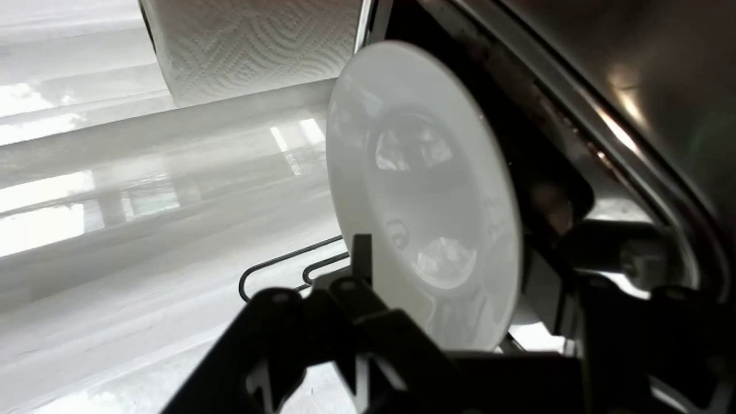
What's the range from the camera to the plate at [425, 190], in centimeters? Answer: Depth: 21.7 centimeters.
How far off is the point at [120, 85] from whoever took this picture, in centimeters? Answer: About 79.1 centimeters.
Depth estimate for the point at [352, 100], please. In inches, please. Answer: Its depth is about 9.3 inches.
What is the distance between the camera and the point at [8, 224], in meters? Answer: Looks like 0.603 meters.
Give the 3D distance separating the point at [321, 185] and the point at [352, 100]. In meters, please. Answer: Close to 0.507 meters.
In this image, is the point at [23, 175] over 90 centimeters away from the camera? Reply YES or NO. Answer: NO
